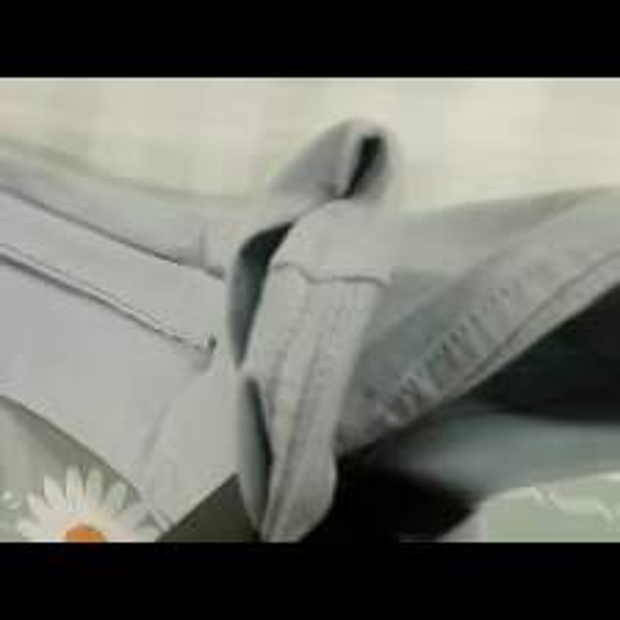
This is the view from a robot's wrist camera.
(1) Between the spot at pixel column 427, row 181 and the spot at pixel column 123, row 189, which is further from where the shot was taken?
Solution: The farther one is the spot at pixel column 123, row 189.
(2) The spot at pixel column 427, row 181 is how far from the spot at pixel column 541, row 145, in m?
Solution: It's about 0.062 m.
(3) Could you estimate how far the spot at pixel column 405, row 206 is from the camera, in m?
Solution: Around 0.373 m.
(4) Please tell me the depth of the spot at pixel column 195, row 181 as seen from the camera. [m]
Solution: 0.413 m from the camera.
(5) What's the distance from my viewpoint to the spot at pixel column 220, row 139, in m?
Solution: Depth: 0.404 m.
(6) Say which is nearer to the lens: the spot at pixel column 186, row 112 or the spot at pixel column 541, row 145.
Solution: the spot at pixel column 541, row 145
